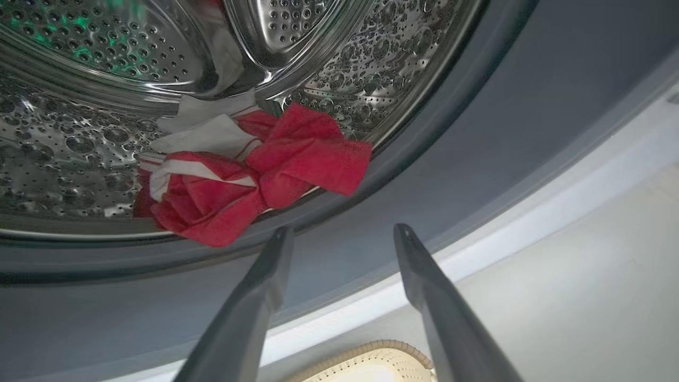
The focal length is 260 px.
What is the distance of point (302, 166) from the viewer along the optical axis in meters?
0.13

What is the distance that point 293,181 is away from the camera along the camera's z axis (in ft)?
0.43

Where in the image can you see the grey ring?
(477,133)

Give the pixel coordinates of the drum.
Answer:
[69,154]
